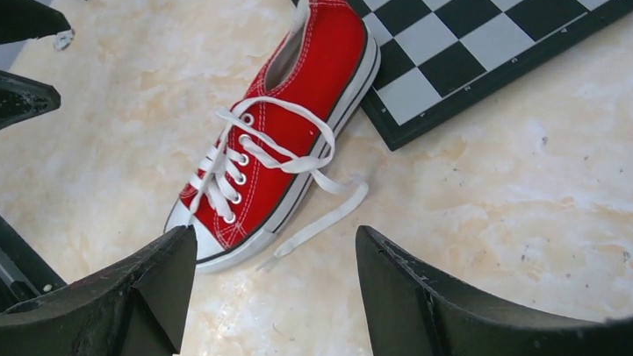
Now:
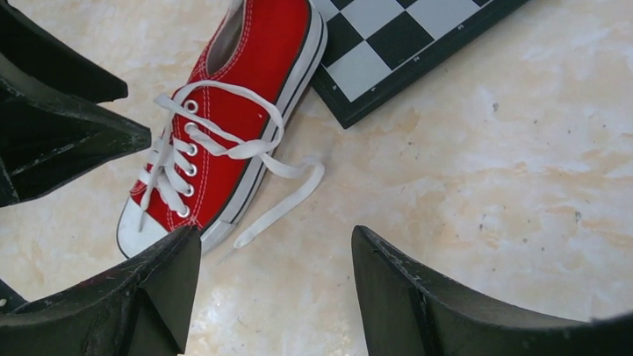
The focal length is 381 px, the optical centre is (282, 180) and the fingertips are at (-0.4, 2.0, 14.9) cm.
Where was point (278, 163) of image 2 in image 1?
[327, 179]
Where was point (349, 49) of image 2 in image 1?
[401, 74]
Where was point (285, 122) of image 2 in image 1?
[335, 140]
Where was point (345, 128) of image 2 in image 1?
[391, 150]
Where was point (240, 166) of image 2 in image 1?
[288, 179]
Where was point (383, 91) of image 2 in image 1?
[432, 117]
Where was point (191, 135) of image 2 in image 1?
[245, 146]
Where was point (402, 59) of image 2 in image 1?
[453, 87]
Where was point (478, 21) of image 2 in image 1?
[532, 55]
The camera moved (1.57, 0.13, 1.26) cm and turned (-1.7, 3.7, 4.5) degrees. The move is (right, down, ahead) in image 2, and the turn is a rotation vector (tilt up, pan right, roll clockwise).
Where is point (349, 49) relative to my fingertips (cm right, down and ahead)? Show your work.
Same point in image 1: (401, 74)
Lens distortion: small
Without the rotation = (401, 74) rotated by (1.7, -3.7, -4.5) degrees = (366, 56)
Shift in x = 366 − 349 = 17 px
Pixels from centre = 366 − 282 = 84 px
Depth = (focal length × move right − pixels from centre × move ahead) ÷ shift = (381 × 1.57 − 84 × 1.26) ÷ 17 = (598.17 − 105.84) ÷ 17 = 492.33 ÷ 17 = 29.0 cm
Right of the camera = (x − centre x) × depth ÷ focal length = (349 − 282) × 29.0 ÷ 381 = 5.1 cm
Down from the camera = (y − centre y) × depth ÷ focal length = (49 − 180) × 29.0 ÷ 381 = -10.0 cm
Offset = (right, down, depth) − fingertips = (5.1, -10.0, 29.0) − (-0.4, 2.0, 14.9) = (5.5, -12.0, 14.1) cm
Between the fingers? no
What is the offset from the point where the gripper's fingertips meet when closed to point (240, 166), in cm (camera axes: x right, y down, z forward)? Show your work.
Same point in image 1: (288, 179)
Lens distortion: small
Without the rotation = (288, 179) rotated by (1.7, -3.7, -4.5) degrees = (263, 168)
Shift in x = 263 − 240 = 23 px
Pixels from centre = 263 − 282 = -19 px
Depth = (focal length × move right − pixels from centre × move ahead) ÷ shift = (381 × 1.57 − (-19) × 1.26) ÷ 23 = (598.17 − (-23.94)) ÷ 23 = 622.11 ÷ 23 = 27.0 cm
Right of the camera = (x − centre x) × depth ÷ focal length = (240 − 282) × 27.0 ÷ 381 = -3.0 cm
Down from the camera = (y − centre y) × depth ÷ focal length = (166 − 180) × 27.0 ÷ 381 = -1.0 cm
Offset = (right, down, depth) − fingertips = (-3.0, -1.0, 27.0) − (-0.4, 2.0, 14.9) = (-2.6, -3.0, 12.1) cm
Between the fingers? no
